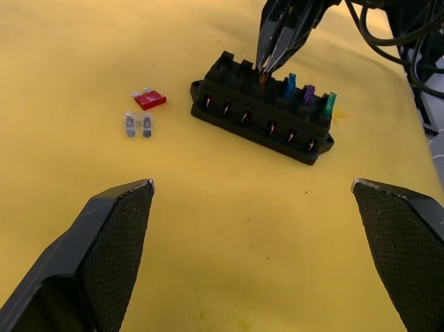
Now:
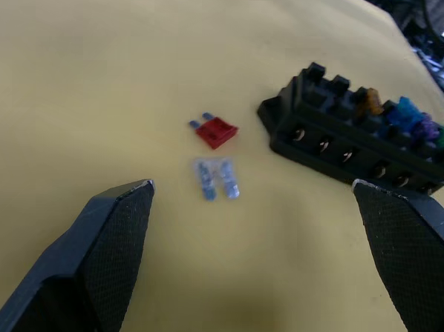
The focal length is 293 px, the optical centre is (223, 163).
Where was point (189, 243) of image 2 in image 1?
[104, 158]
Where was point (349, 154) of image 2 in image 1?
[244, 115]
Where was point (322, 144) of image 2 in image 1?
[223, 107]
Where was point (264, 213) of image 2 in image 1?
[167, 149]
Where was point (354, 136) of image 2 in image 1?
[244, 100]
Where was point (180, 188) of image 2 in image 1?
[109, 130]
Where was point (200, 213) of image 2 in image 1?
[118, 144]
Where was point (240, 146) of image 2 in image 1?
[167, 109]
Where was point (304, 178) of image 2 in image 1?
[212, 132]
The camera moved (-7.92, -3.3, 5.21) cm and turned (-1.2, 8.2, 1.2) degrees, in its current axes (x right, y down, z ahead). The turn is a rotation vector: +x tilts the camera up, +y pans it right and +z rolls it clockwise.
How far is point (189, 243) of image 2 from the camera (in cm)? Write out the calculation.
In image 1: (104, 158)
Lens distortion: small
Corrected for the turn = (104, 158) rotated by (1.2, -8.2, -1.2) degrees = (52, 154)
Parallax in x = 52 - 189 = -137 px
Pixels from centre = 52 - 223 = -171 px
Depth = (focal length * move right - pixels from centre * move ahead) / parallax = (293 * (-7.92) - (-171) * 5.21) / (-137) = (-2320.56 - (-890.91)) / (-137) = -1429.65 / (-137) = 10.4 cm
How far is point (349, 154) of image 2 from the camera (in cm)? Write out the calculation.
In image 1: (244, 115)
Lens distortion: small
Corrected for the turn = (244, 115) rotated by (1.2, -8.2, -1.2) degrees = (201, 109)
Parallax in x = 201 - 349 = -148 px
Pixels from centre = 201 - 223 = -22 px
Depth = (focal length * move right - pixels from centre * move ahead) / parallax = (293 * (-7.92) - (-22) * 5.21) / (-148) = (-2320.56 - (-114.62)) / (-148) = -2205.94 / (-148) = 14.9 cm
